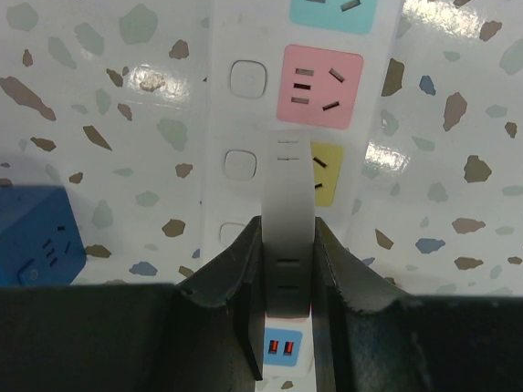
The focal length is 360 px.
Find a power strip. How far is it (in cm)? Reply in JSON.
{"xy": [304, 26], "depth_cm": 14.6}
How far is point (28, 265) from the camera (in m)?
0.18
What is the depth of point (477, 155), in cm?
20.5
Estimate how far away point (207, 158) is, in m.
0.17
